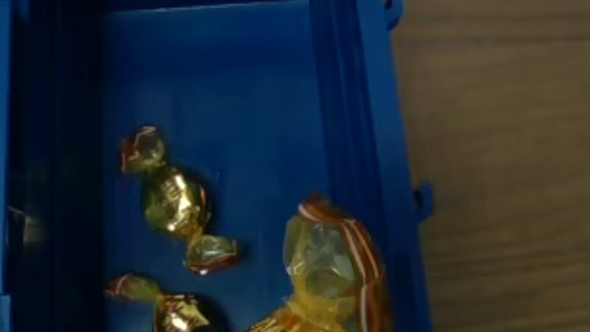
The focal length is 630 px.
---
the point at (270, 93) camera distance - 9 inches
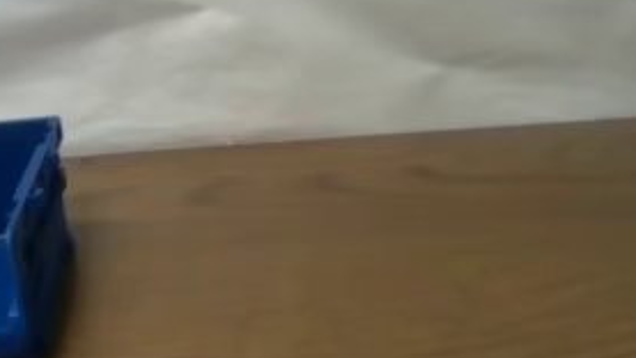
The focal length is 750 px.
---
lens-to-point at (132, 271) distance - 18 inches
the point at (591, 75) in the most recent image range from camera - 25 inches
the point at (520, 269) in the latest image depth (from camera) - 18 inches
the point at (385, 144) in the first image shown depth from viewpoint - 6 inches
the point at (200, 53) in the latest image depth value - 23 inches
